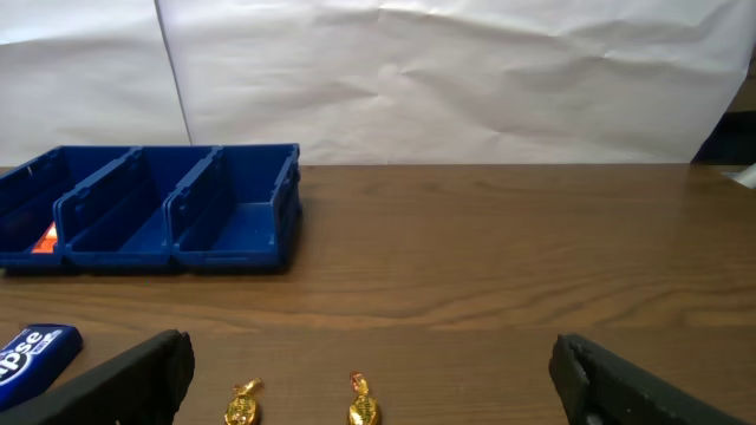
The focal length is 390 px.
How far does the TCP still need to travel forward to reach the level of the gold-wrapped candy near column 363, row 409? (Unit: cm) 8.5
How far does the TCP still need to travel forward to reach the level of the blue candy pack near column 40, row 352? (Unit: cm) 11.6
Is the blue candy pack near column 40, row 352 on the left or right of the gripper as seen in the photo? left
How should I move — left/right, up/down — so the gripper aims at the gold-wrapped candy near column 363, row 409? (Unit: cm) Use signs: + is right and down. (-1.0, +15.2)
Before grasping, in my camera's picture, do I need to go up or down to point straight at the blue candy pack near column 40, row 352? down
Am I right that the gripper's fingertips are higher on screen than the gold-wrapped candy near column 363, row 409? yes
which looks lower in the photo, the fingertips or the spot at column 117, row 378 the spot at column 117, row 378
